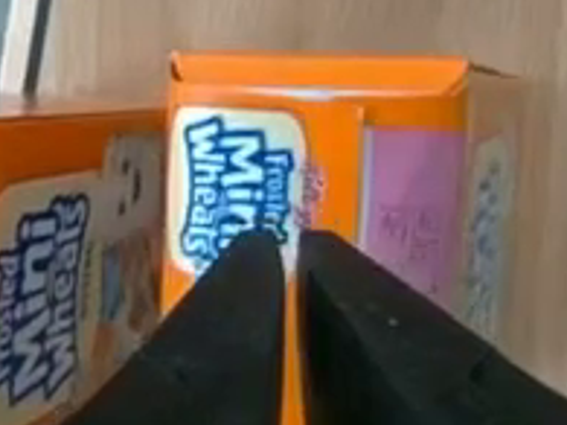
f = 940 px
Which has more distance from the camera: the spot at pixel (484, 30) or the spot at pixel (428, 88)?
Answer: the spot at pixel (484, 30)
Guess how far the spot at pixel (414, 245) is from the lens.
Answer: 12.0cm
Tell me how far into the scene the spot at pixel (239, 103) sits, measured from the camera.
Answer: 12.0cm
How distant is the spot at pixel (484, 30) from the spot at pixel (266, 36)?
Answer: 5.6cm
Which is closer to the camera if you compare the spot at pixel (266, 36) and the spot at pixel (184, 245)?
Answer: the spot at pixel (184, 245)
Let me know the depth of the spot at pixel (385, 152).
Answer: 11.7cm
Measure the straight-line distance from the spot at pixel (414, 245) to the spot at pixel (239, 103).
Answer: 2.8cm
